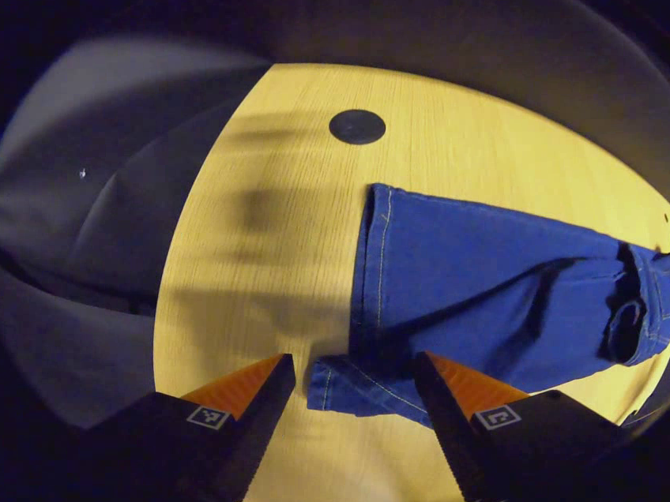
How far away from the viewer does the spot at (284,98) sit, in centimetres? ~22.7 cm
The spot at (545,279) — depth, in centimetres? ~16.7 cm
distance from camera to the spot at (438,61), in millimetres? ~193 mm
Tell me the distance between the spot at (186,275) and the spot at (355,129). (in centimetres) ~21.5 cm
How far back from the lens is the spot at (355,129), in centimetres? ~21.4 cm
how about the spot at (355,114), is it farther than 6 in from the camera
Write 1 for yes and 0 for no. 1
